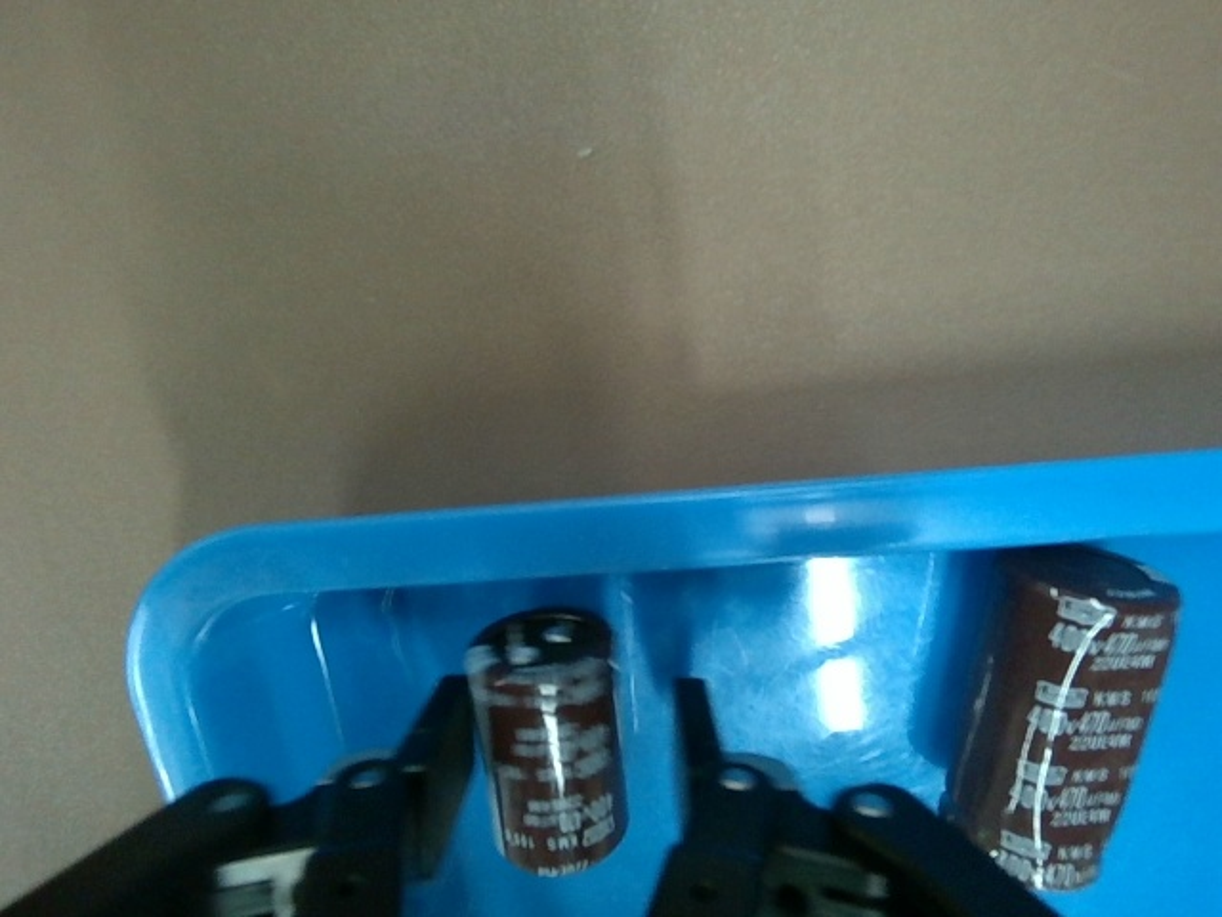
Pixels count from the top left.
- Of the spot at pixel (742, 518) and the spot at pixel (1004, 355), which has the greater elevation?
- the spot at pixel (742, 518)
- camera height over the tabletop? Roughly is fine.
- 15cm
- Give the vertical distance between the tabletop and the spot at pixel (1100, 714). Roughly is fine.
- 3cm
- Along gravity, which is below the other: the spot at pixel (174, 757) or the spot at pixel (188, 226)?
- the spot at pixel (188, 226)
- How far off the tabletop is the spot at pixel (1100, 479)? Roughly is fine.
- 4cm
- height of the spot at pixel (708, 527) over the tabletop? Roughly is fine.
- 4cm
